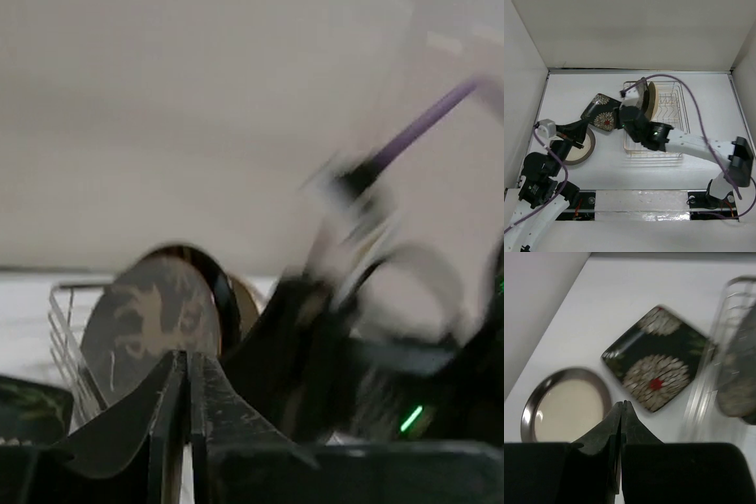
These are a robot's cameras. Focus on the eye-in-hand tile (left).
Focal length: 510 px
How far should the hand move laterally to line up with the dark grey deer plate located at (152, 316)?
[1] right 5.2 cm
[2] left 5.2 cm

2

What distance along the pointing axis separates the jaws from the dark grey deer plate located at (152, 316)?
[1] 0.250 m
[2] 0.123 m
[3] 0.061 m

1

